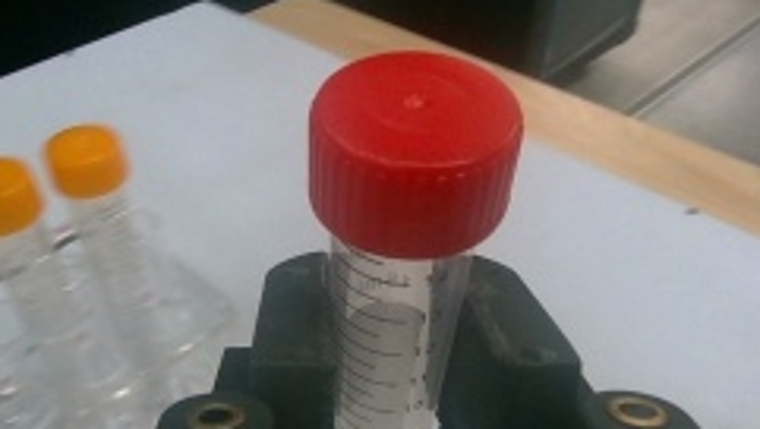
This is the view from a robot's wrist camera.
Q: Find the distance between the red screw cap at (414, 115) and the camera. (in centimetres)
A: roughly 6 centimetres
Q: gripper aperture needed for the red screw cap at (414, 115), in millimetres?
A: roughly 18 millimetres
